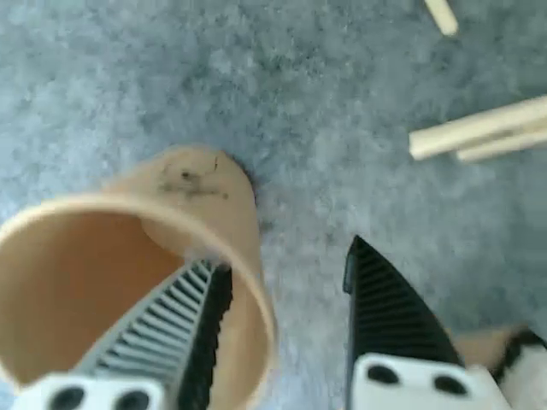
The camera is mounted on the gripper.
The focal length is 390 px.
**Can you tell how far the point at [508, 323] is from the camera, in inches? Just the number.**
8.4

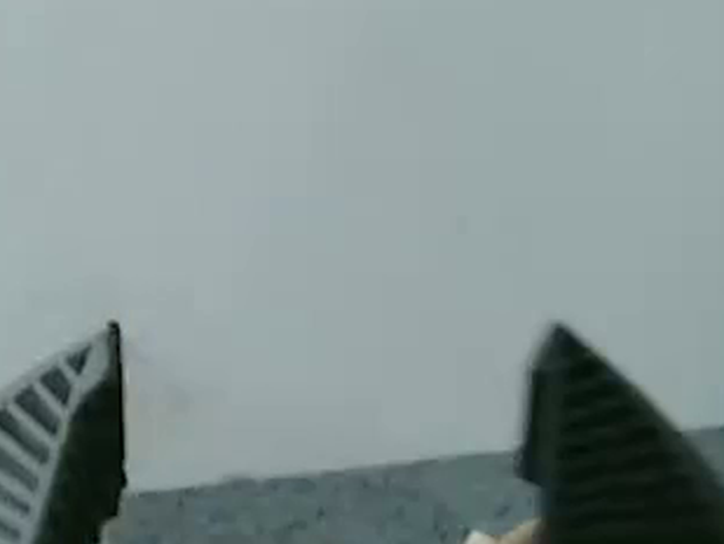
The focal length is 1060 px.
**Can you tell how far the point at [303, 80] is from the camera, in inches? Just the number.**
16.7

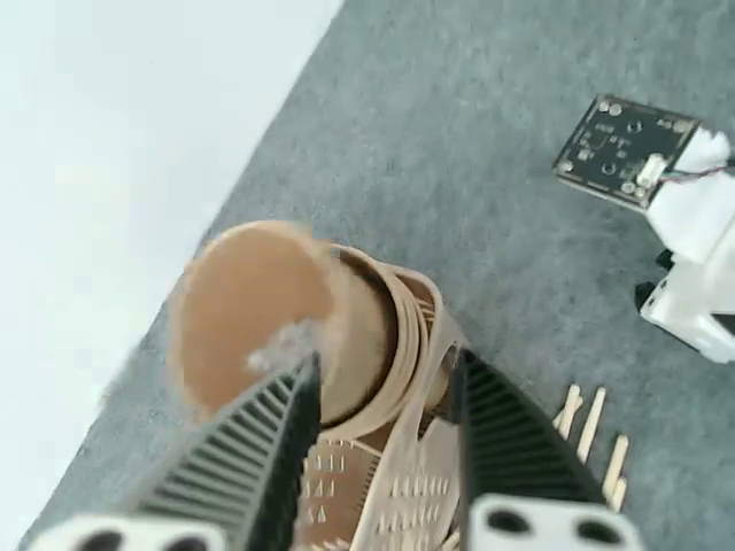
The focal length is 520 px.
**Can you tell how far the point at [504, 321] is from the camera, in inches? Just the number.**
13.6

